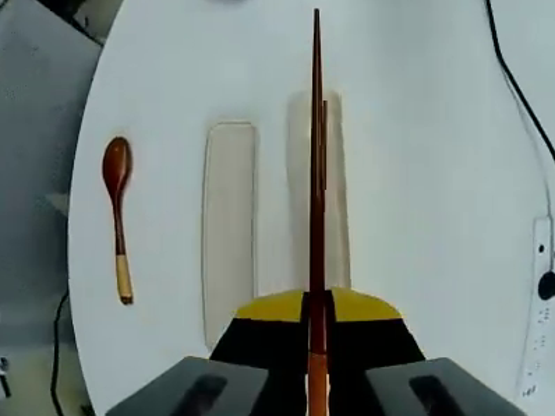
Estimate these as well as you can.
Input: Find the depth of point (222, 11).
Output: about 12.2 in
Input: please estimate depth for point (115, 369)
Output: about 11.2 in
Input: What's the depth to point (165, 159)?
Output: about 11.7 in
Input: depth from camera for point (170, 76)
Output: about 12.1 in
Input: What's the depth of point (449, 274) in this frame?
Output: about 10.5 in
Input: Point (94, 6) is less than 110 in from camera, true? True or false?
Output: true
